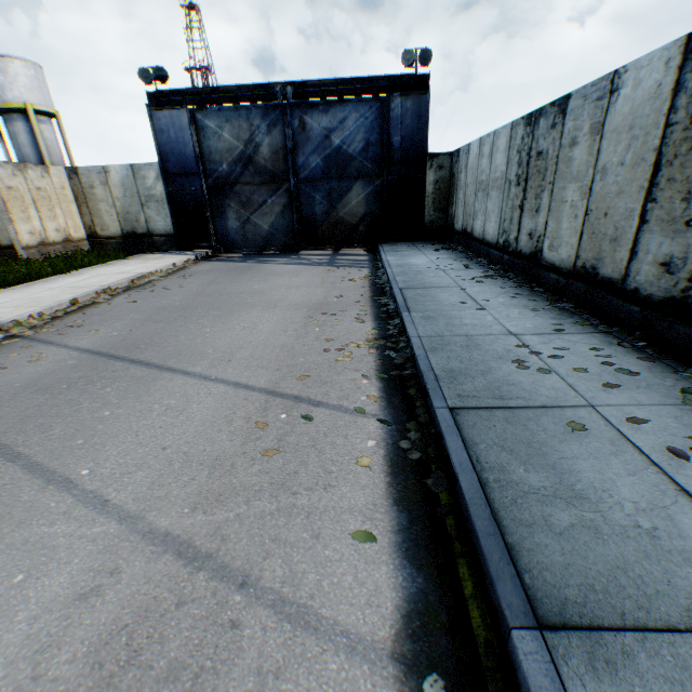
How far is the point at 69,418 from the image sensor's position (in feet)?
12.6

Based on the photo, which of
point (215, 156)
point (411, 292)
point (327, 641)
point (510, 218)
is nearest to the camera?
point (327, 641)

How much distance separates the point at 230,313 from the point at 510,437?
5.97m

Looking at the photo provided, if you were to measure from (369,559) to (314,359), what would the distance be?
308 cm

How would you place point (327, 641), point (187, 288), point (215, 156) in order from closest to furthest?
point (327, 641)
point (187, 288)
point (215, 156)

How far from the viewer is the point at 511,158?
839cm

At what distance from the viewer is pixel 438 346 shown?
4738 mm

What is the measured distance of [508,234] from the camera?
8680 millimetres

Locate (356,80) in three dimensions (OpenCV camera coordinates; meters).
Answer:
(0.40, -10.32, 13.45)

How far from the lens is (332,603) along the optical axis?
77.8 inches

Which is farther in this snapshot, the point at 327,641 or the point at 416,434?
the point at 416,434

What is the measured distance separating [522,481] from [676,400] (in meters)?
2.13

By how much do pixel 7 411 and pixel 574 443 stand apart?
19.6 ft

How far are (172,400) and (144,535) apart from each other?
75.5 inches

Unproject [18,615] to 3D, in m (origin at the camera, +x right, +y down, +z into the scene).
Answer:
(-1.88, 1.55, 1.99)

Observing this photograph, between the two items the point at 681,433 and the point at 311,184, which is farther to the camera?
the point at 311,184

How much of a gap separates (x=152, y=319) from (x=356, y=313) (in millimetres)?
4168

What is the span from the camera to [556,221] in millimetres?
6539

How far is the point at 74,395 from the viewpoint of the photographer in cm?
433

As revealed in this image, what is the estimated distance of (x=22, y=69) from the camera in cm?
2603

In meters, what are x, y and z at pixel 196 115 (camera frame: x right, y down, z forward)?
(-6.02, -9.27, 13.90)

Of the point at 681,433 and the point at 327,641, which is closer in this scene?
the point at 327,641

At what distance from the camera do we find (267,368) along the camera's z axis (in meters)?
4.80
